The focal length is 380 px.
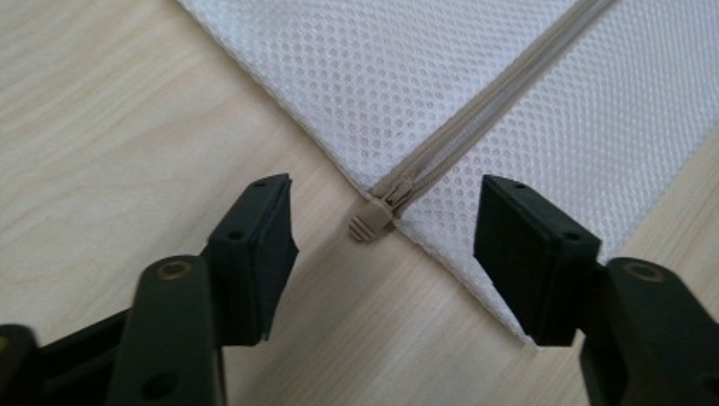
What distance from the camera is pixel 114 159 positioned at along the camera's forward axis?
126 millimetres

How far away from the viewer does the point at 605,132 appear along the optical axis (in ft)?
0.532

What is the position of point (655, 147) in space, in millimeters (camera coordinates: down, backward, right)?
(-25, -166, 133)

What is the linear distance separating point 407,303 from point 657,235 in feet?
0.376

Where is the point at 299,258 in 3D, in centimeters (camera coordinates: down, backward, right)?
(1.9, -13.2, -2.1)

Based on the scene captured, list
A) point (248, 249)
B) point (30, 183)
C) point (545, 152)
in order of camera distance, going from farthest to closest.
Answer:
point (545, 152) > point (30, 183) > point (248, 249)

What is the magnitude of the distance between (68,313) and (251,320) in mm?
82

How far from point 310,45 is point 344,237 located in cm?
7.5

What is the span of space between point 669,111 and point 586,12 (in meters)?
0.059

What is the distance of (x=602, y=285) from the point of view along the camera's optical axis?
0.072m

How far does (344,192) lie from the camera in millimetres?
139

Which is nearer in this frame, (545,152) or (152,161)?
(152,161)

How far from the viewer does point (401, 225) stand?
5.44 inches

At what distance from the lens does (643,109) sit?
0.553 feet

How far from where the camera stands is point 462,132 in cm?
14.8

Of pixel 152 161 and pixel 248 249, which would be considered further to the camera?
pixel 152 161

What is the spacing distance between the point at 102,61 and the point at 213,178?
0.057 meters

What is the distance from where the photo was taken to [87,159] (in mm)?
125

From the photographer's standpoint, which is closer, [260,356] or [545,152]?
[260,356]

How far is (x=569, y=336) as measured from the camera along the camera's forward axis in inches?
3.14

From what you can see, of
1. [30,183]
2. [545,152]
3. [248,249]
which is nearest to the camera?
[248,249]

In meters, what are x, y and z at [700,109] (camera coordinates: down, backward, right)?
(-0.044, -0.175, 0.160)

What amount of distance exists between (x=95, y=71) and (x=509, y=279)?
0.148 metres
